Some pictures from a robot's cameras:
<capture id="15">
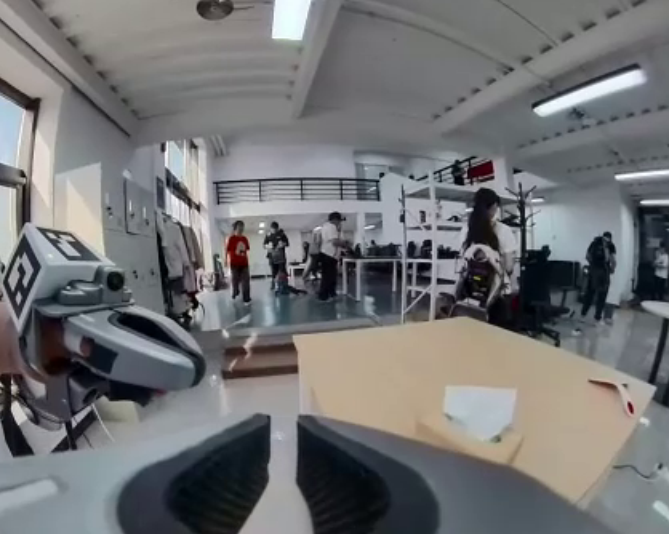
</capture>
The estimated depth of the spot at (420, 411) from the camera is 0.52 m.
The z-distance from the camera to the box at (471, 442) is 0.30 m.
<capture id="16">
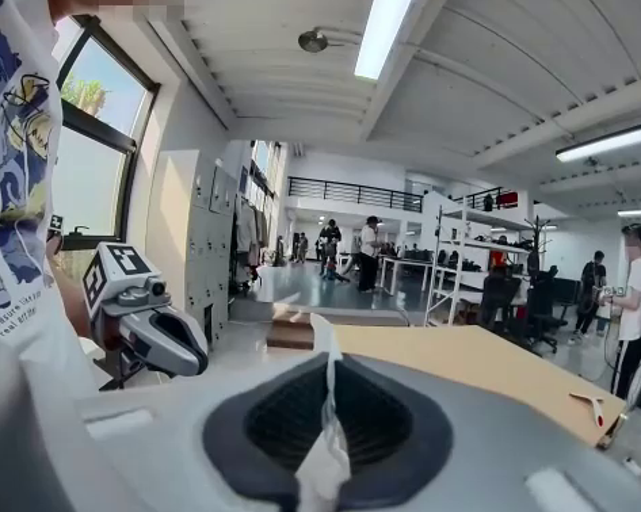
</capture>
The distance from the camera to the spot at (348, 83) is 1.71 m.
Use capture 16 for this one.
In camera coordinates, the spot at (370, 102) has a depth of 1.93 m.
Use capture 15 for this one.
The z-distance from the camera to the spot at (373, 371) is 0.74 m.
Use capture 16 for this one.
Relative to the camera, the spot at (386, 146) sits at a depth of 2.57 m.
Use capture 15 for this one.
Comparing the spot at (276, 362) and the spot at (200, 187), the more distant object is the spot at (200, 187).
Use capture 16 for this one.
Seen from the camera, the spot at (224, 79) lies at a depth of 1.70 m.
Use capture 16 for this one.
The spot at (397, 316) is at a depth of 2.88 m.
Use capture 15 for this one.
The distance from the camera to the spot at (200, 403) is 1.51 m.
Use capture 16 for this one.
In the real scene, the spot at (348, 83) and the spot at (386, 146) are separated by 1.11 m, point to point.
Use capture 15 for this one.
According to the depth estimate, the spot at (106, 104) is 1.39 m from the camera.
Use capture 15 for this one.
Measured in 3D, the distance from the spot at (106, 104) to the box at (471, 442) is 3.04 m.
